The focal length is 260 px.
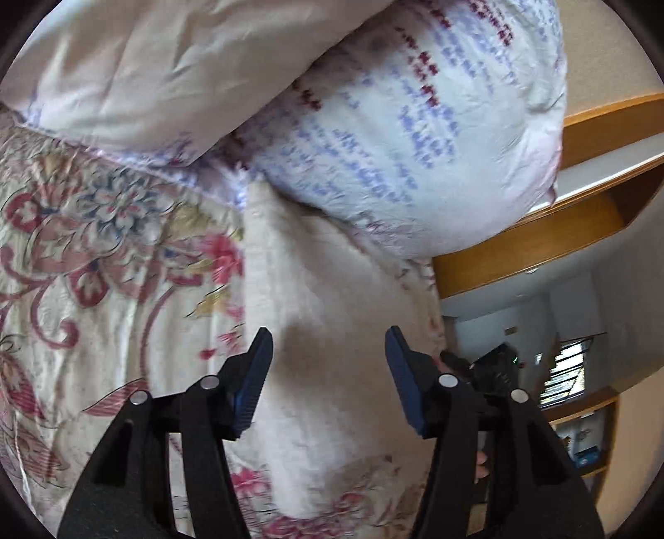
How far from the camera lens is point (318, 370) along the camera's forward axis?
21.0 cm

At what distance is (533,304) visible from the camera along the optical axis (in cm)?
338.4

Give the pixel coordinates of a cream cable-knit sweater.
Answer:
(332, 315)

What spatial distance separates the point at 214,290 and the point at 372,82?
0.182 meters

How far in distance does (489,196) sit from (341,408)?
27.6 centimetres

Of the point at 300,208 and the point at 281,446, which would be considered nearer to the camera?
the point at 281,446

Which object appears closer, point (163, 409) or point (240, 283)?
point (163, 409)

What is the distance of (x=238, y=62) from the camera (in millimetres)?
86

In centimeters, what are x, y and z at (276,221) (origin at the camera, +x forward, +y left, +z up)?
(22.0, 4.9, 4.4)

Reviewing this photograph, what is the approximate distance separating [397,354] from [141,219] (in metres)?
0.161

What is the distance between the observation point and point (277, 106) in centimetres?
15.6

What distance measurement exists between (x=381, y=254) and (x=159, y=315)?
0.326 metres

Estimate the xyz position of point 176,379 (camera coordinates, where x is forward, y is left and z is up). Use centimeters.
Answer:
(11.7, 8.9, -6.2)

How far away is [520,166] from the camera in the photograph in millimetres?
216

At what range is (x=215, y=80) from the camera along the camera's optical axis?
8.9 centimetres

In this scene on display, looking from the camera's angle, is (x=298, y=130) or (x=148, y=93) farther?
(x=298, y=130)

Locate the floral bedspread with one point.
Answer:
[104, 290]

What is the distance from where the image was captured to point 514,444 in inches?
1.75

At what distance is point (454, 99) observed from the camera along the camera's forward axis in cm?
14.8
